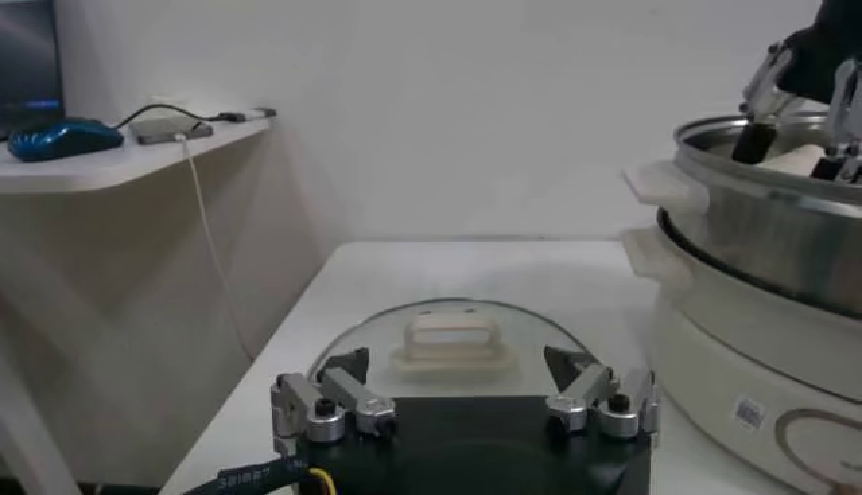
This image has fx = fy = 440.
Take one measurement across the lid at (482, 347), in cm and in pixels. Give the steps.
True span ≈ 27.1 cm
Opposite edges: (329, 347), (583, 347)
Apparent span = 583 - 329 = 254 px
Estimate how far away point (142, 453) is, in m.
1.052
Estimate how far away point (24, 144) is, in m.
0.437
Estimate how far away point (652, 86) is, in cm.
61.0
